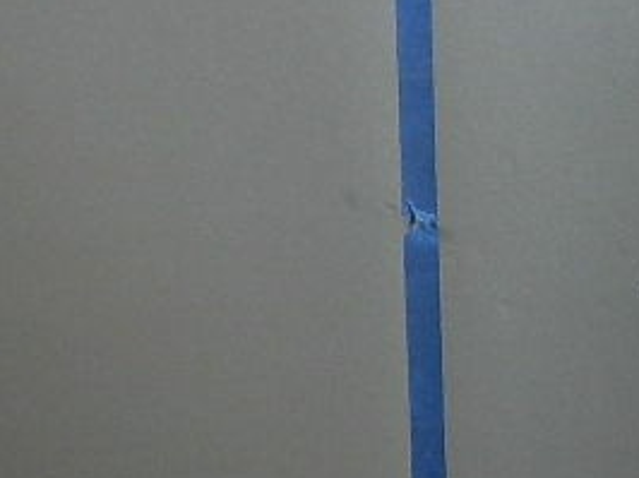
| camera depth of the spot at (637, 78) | 314 mm |
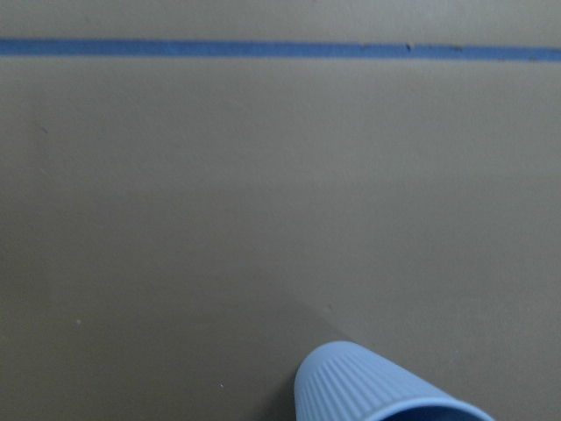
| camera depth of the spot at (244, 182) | 245 mm |
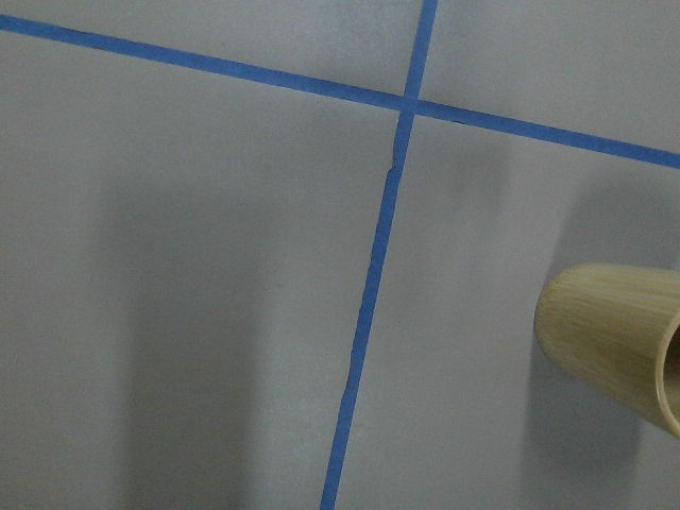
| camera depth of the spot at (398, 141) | 338 mm |
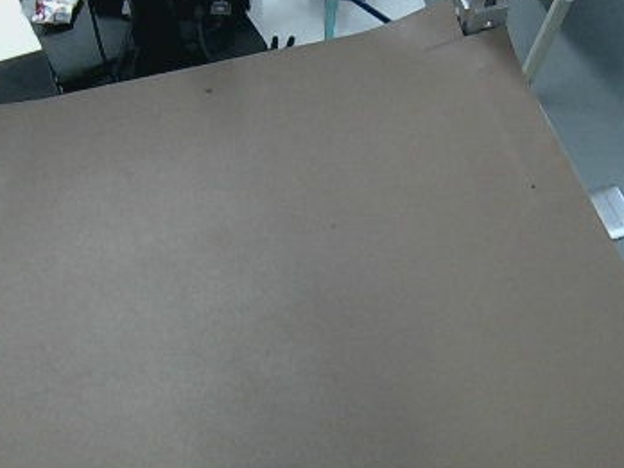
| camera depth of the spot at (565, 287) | 494 mm |
